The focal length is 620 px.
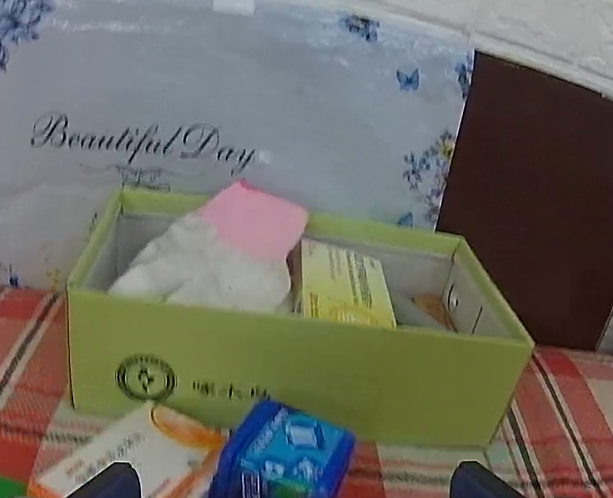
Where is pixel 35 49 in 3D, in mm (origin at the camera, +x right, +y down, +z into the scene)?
(-198, -152, 413)

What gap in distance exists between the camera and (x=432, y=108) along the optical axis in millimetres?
465

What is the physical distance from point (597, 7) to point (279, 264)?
0.350 meters

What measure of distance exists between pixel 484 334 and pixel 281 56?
0.806 ft

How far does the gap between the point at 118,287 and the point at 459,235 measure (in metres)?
0.285

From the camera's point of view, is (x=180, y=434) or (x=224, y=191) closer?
(x=180, y=434)

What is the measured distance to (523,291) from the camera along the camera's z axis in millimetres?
537

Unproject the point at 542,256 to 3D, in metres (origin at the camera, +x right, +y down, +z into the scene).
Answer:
(0.210, 0.003, 0.525)

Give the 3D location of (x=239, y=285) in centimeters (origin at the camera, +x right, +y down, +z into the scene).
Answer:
(-4.5, 2.4, 41.6)

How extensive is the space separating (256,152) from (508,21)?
0.232m

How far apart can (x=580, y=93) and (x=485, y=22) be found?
98 mm

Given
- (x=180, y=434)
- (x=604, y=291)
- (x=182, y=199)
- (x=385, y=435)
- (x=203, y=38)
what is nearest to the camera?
(x=180, y=434)

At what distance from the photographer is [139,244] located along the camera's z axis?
18.51 inches

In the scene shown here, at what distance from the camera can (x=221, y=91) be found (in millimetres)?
444

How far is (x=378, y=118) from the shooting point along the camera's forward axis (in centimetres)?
46.3

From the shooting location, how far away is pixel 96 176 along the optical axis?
1.505 feet

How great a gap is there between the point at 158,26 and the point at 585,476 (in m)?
0.443

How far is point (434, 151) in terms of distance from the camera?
0.480 meters

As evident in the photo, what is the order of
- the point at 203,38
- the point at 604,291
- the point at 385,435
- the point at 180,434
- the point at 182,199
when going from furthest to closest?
1. the point at 604,291
2. the point at 182,199
3. the point at 203,38
4. the point at 385,435
5. the point at 180,434

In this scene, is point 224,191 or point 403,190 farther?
point 403,190

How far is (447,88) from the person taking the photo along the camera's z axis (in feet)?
1.507

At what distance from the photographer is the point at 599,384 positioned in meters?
0.493

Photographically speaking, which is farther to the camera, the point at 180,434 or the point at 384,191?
the point at 384,191
